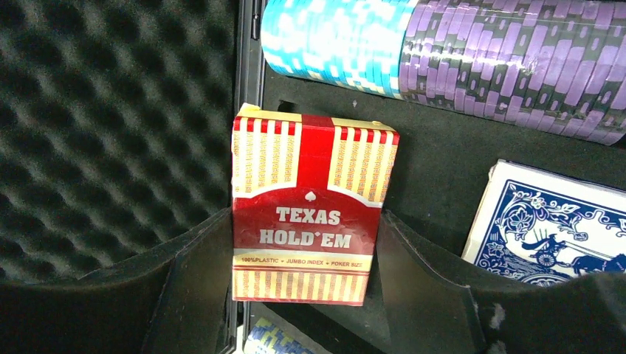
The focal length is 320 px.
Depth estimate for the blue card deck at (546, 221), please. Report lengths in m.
0.109 meters
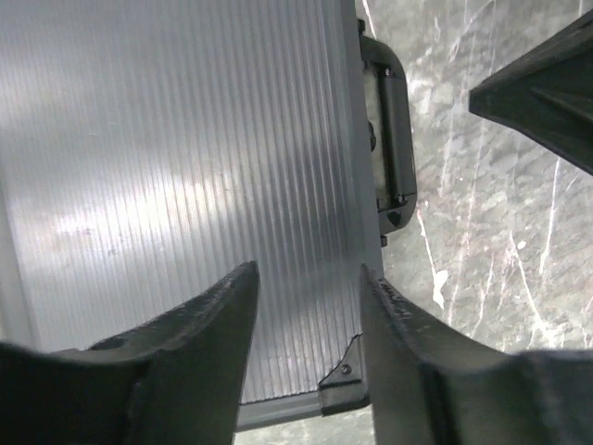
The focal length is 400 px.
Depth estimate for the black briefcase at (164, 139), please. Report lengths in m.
0.209 meters
